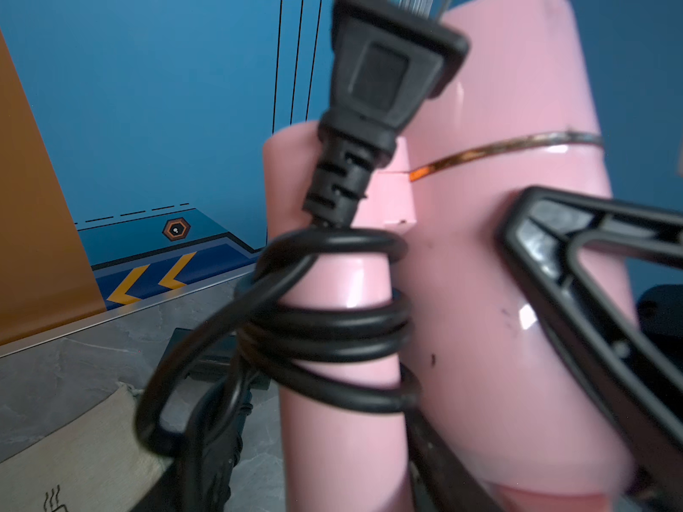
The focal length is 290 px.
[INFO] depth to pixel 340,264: 6.2 cm
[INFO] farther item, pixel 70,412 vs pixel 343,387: Pixel 70,412
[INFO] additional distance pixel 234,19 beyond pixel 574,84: 30.7 cm
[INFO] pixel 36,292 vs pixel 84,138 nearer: Pixel 84,138
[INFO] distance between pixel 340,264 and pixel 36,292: 57.2 cm
